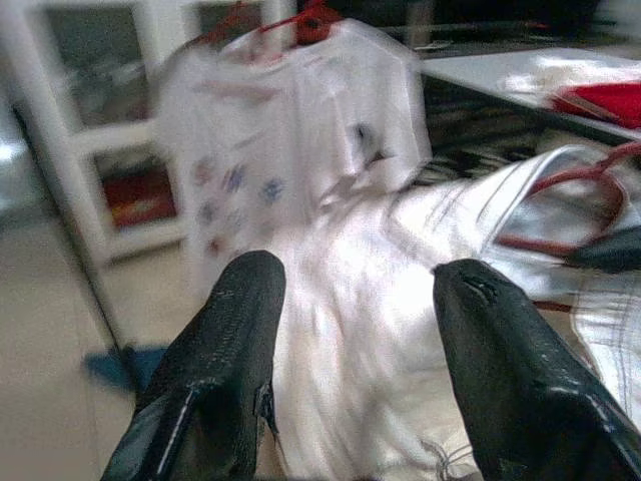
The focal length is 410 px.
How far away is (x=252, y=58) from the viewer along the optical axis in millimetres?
657

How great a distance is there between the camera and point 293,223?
2.669 ft

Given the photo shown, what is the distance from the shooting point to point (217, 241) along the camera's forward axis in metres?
0.895

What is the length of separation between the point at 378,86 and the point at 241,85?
23.5cm

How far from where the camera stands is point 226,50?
0.663 metres

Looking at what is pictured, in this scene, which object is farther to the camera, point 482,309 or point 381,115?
point 381,115

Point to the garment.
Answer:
(351, 332)

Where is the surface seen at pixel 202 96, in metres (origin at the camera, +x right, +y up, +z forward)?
(-0.217, 0.255, 0.715)

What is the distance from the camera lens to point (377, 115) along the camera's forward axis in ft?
2.388

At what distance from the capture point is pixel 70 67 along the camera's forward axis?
3.455 feet

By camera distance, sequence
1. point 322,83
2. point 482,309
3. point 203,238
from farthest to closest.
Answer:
point 203,238 → point 322,83 → point 482,309

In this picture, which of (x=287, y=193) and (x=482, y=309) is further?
(x=287, y=193)

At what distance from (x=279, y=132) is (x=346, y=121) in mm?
124

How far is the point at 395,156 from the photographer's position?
0.751 meters

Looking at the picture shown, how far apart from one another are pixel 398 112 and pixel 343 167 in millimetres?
144

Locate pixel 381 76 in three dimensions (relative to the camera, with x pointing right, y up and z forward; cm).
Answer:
(9.7, 28.5, 70.1)

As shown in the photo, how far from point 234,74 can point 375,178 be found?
314 mm

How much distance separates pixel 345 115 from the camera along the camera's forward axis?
660 mm
